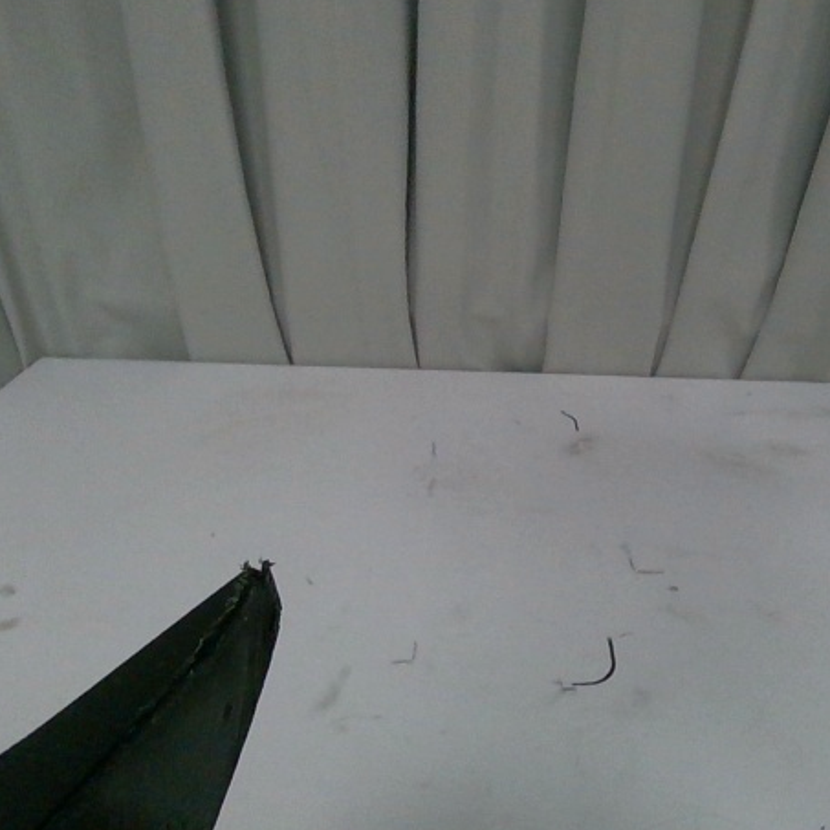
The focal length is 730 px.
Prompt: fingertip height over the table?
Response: 26.1 cm

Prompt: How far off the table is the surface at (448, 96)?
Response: 25.3 cm

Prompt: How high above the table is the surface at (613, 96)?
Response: 25.9 cm

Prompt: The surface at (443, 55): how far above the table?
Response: 28.2 cm

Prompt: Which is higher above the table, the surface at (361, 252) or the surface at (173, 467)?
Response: the surface at (361, 252)

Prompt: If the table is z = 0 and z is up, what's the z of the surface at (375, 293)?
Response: 8.6 cm

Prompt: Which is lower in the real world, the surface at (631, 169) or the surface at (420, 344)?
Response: the surface at (420, 344)

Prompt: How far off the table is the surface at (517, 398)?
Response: 0.0 cm

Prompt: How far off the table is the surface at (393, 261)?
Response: 11.8 cm

